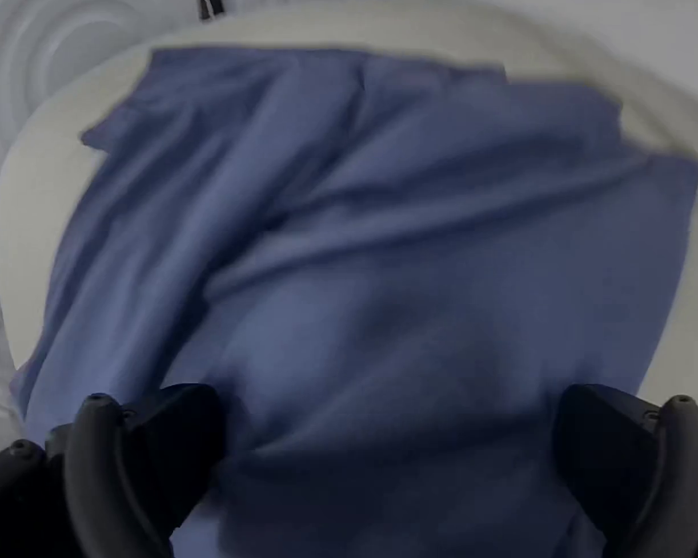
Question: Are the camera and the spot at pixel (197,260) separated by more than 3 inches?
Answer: Yes.

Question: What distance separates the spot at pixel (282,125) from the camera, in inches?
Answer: 6.6 inches.

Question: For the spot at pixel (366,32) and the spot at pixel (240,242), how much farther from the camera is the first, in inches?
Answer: 5.9 inches.

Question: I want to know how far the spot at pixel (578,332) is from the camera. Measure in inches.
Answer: 4.9 inches.

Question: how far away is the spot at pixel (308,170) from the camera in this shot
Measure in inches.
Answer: 6.4 inches.

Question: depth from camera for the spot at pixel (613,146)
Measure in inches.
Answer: 7.3 inches.

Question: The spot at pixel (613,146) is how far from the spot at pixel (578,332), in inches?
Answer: 7.0 inches.

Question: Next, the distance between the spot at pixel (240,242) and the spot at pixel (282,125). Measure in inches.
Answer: 2.8 inches.

